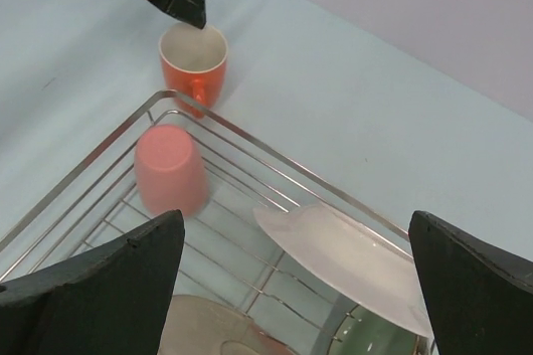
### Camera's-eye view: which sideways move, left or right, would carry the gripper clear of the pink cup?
right

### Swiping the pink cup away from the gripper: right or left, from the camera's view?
left

